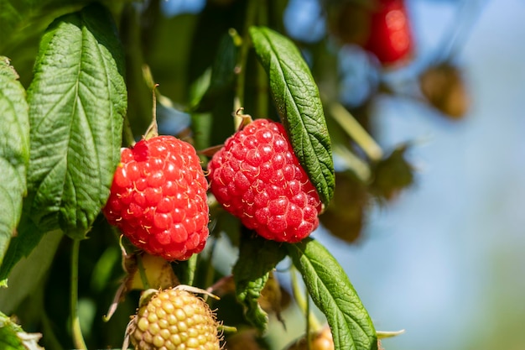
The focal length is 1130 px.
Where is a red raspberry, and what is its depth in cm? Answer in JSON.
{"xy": [160, 198], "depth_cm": 21.3}
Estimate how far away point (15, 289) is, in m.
0.236
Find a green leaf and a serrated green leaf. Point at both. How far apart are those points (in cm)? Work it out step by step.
Green leaf: at (297, 106), depth ≈ 21.6 cm
Serrated green leaf: at (75, 121), depth ≈ 20.5 cm
Difference across the image ≈ 4.1 cm
Depth difference = 21.6 − 20.5 = 1.1 cm
Total distance = √(difference across the image² + depth difference²) = √(4.1² + 1.1²) = 4.2 cm
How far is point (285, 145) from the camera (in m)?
0.222
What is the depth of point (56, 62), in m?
0.210
